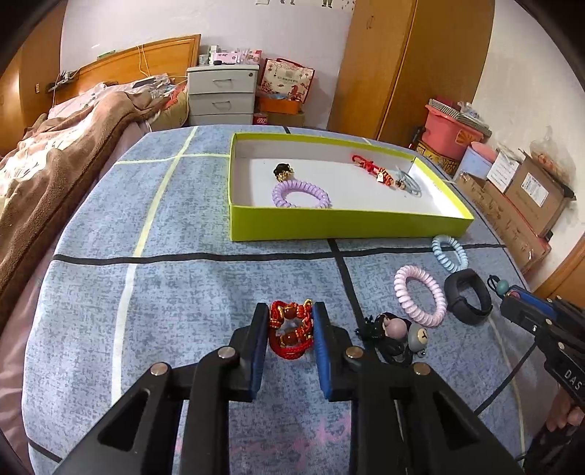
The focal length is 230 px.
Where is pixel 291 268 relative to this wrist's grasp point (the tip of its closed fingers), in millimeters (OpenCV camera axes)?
(2, -23, 28)

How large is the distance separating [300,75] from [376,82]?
1.930 feet

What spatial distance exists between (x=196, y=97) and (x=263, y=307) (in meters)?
1.318

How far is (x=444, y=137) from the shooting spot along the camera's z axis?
0.772 metres

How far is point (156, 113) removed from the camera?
2.420 feet

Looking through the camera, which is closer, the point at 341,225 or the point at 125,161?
the point at 341,225

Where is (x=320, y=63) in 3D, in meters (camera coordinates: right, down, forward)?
(0.234, -1.401, 1.222)

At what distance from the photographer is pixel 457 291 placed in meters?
0.149

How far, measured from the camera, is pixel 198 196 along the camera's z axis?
19.8 centimetres

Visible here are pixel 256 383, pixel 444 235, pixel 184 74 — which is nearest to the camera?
pixel 256 383

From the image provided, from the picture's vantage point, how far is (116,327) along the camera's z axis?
10.4 centimetres

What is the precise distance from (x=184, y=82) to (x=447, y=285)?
1.663m

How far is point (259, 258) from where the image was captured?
16.1cm

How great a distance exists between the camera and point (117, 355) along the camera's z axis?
0.308 feet

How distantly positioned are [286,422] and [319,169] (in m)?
0.257

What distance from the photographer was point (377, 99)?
0.879 metres

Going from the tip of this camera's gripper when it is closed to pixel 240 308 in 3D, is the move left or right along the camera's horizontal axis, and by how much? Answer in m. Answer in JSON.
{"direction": "left", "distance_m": 0.030}

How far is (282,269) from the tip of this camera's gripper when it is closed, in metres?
0.034

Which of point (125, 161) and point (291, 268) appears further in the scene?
point (125, 161)

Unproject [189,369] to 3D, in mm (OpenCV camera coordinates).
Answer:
(-37, 44, 70)

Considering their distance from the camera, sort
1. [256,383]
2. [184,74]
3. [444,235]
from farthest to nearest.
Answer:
1. [184,74]
2. [444,235]
3. [256,383]

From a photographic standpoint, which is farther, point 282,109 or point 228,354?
point 282,109

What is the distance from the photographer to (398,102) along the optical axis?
31.64 inches

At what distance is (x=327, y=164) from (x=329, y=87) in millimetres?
1628

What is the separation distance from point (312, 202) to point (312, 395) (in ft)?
0.540

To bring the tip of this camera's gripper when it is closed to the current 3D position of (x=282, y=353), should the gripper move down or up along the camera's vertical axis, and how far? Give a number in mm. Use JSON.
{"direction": "down", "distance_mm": 19}

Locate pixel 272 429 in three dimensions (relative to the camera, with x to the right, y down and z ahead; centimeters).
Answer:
(-0.9, 9.1, 8.9)
